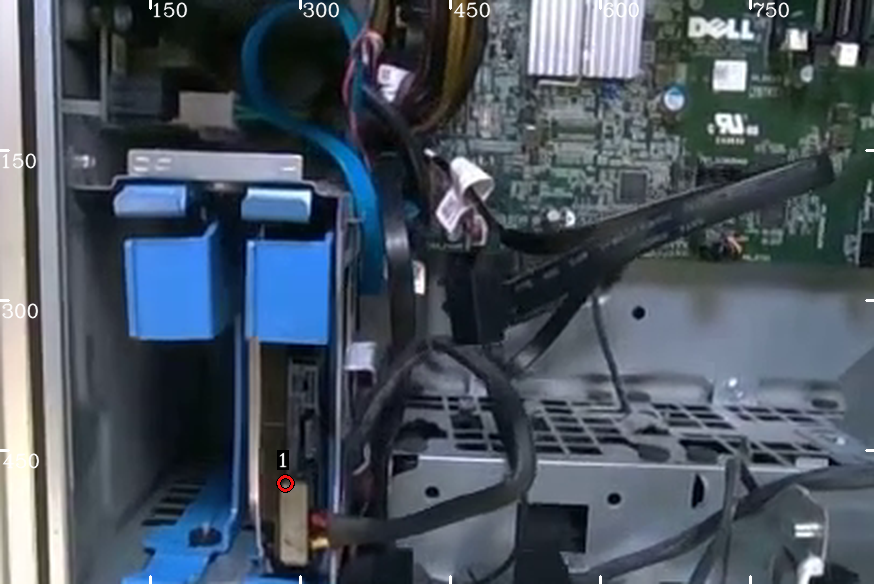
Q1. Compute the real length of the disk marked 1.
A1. 57 mm

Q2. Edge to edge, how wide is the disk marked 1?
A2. 17 mm

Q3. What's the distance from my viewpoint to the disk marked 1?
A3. 228 mm

